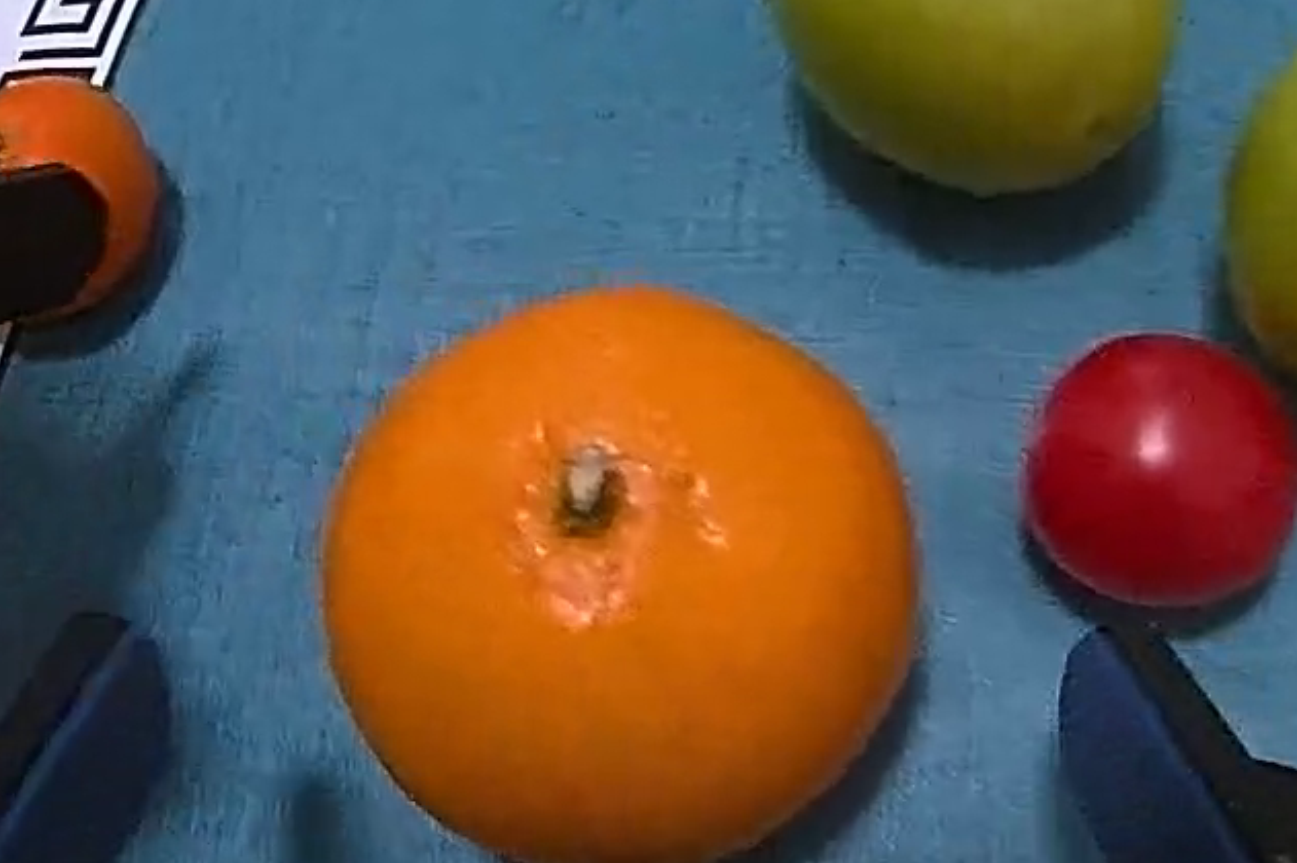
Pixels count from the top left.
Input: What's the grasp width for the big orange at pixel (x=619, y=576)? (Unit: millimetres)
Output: 58 millimetres
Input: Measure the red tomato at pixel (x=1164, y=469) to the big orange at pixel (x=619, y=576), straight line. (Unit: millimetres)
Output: 62 millimetres
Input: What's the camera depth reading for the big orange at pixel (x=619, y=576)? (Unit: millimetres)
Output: 107 millimetres
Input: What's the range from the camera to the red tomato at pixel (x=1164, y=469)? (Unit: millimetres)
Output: 125 millimetres
